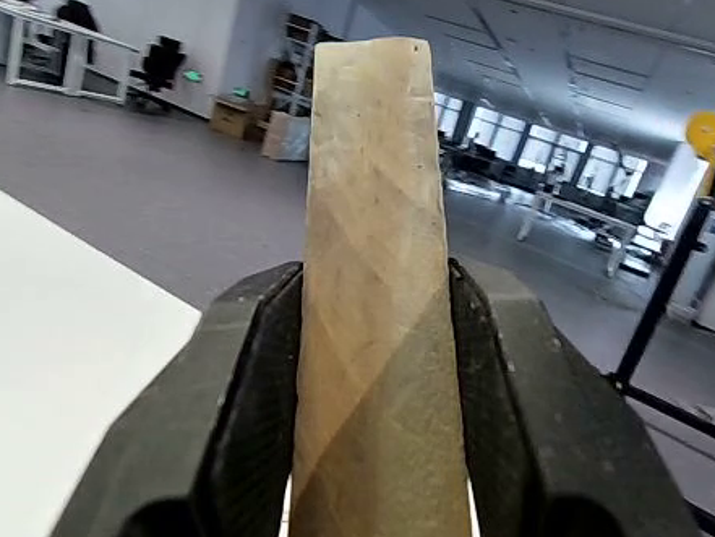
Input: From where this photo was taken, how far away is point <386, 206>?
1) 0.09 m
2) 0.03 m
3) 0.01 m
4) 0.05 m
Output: 1)
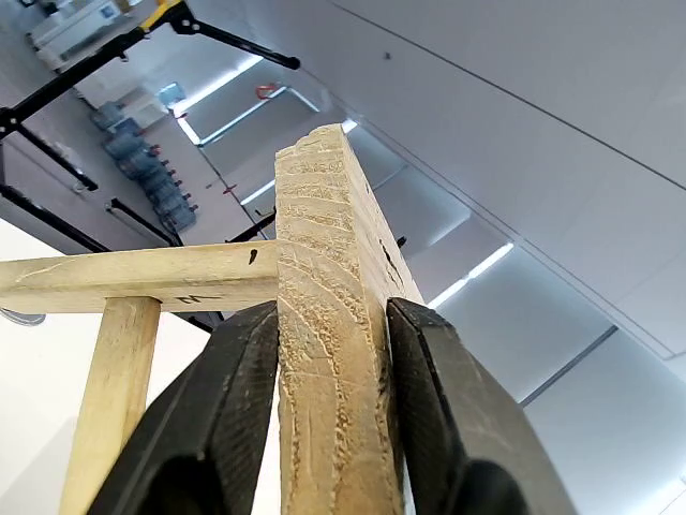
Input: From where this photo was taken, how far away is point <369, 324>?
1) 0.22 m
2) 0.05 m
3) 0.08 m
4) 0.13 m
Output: 3)
